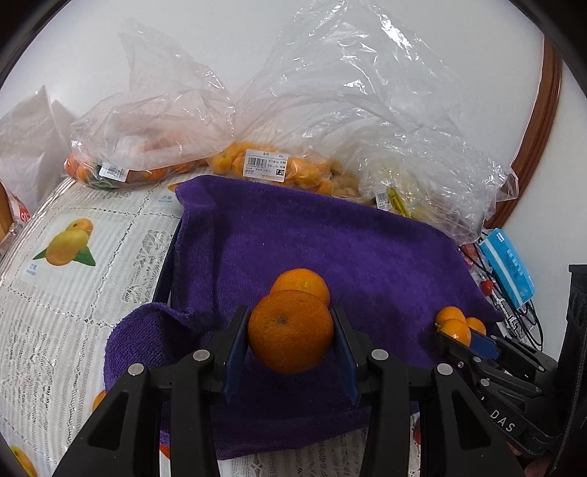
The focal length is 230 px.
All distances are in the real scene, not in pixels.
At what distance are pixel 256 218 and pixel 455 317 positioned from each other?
8.70 inches

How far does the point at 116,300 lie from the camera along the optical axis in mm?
127

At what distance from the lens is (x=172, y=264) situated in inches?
5.27

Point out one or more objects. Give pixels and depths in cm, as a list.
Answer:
- large orange tangerine [289,330]: 9.2 cm
- purple towel [330,241]: 23.3 cm

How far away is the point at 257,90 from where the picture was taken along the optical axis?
144mm

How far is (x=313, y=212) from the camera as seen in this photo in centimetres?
23.5

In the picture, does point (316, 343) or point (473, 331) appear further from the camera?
point (473, 331)

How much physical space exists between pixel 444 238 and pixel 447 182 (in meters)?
0.082

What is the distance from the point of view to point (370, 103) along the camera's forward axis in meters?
0.108

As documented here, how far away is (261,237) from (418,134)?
21.1 cm

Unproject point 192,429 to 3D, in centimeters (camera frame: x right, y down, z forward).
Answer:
(-2.6, 4.7, 4.3)

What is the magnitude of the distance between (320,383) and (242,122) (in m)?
0.216

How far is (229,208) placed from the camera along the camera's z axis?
0.208 m

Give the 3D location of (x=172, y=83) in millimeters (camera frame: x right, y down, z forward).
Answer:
(-99, -145, 130)

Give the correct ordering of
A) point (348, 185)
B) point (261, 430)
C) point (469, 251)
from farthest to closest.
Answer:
point (469, 251)
point (348, 185)
point (261, 430)

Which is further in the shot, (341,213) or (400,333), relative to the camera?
(341,213)

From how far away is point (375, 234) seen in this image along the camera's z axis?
10.21 inches

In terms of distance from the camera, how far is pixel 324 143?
252mm
